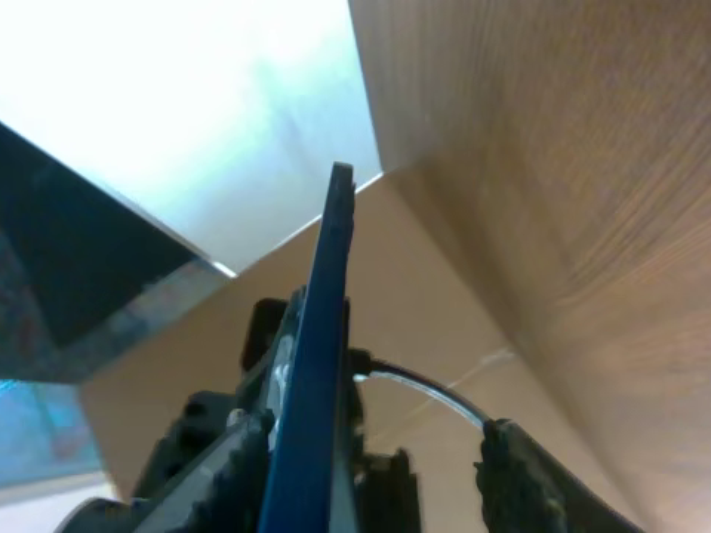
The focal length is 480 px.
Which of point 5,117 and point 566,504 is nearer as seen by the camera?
point 566,504

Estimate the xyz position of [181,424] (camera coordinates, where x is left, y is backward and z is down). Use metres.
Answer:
(0.068, -0.190, 0.062)

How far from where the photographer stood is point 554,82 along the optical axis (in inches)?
11.85

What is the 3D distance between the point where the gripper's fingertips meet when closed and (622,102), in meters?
0.251

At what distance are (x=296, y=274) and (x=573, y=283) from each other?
1.969 feet

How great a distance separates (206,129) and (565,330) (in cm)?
50.0

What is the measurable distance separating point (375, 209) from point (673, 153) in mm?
719

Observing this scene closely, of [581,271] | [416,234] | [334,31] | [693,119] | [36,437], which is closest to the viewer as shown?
[693,119]

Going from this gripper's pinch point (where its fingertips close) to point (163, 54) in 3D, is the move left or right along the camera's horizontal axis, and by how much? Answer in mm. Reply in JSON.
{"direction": "left", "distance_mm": 198}

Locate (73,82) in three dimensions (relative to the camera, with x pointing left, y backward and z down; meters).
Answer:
(0.271, -0.470, -0.178)

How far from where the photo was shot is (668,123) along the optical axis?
236mm

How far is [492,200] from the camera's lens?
0.513 m

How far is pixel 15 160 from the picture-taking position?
697 millimetres

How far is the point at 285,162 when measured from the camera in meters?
0.764

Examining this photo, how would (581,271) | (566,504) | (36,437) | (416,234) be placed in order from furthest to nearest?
(36,437)
(416,234)
(581,271)
(566,504)

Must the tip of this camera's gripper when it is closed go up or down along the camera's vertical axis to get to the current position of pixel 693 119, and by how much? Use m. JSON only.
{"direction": "up", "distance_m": 0.105}

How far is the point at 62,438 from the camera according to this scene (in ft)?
4.628

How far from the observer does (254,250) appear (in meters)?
0.952

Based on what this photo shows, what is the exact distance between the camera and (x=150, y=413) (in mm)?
954

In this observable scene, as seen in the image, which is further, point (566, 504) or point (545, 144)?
point (545, 144)

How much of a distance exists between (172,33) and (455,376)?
0.657m

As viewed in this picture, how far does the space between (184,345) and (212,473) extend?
0.969 m

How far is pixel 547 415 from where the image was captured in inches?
30.94

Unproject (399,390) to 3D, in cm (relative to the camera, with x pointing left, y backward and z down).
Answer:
(-7.7, -84.0, 21.6)

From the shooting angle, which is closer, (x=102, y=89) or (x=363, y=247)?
(x=102, y=89)

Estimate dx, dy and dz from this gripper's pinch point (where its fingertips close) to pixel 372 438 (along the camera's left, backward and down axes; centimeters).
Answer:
(-2.7, -73.4, 26.3)

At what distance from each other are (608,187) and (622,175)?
22 mm
